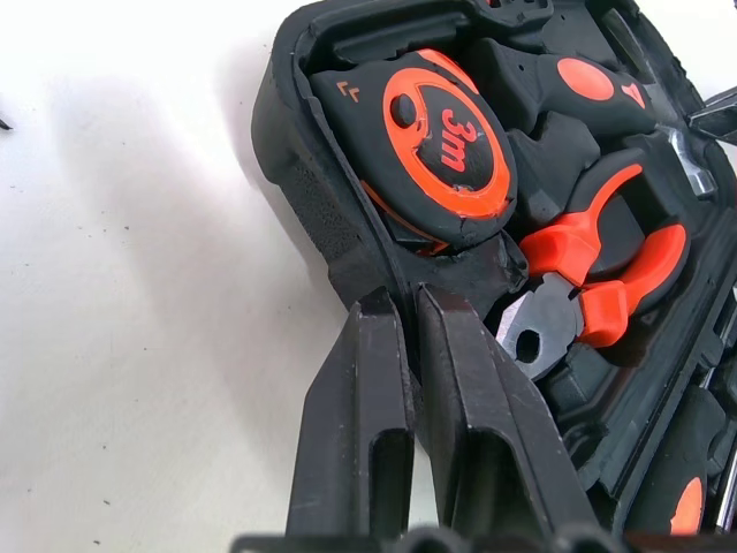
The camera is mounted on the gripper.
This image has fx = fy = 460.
From the viewpoint of this photo, the point at [415, 89] is 4.5 inches away.
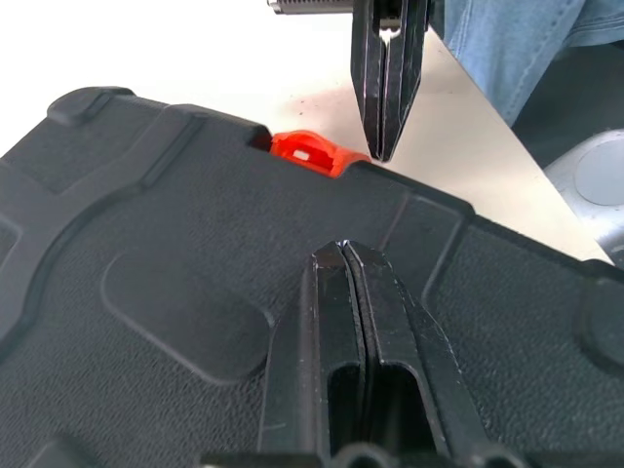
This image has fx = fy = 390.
From the viewpoint of this photo, the point at [173, 421] is 3.6 inches away.
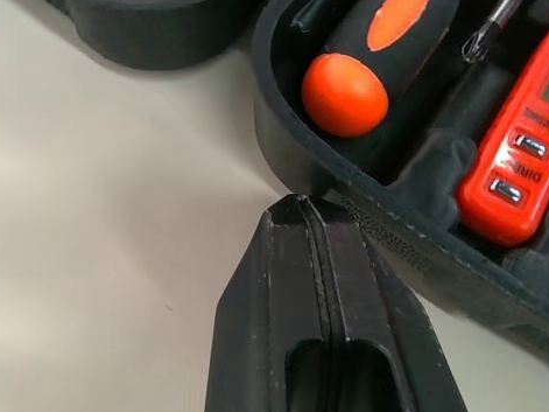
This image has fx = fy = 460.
From the viewpoint of this photo, the point at [372, 114] is 4.1 inches away.
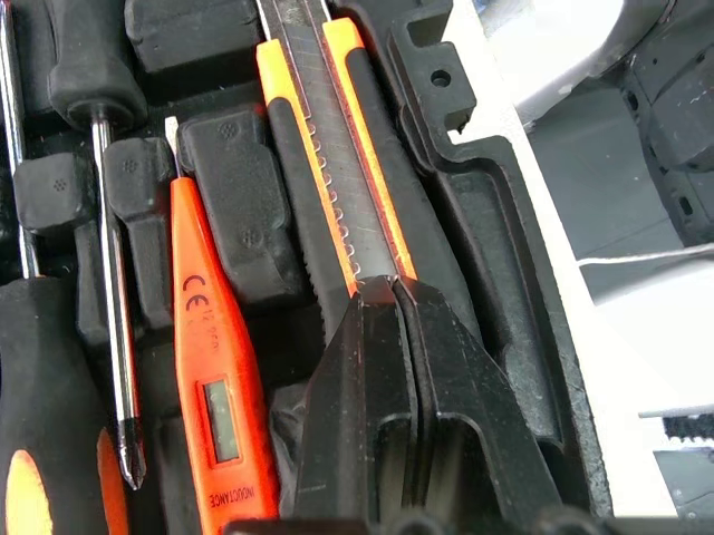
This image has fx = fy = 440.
From the viewpoint of this photo, the point at [16, 176] is 4.4 inches away.
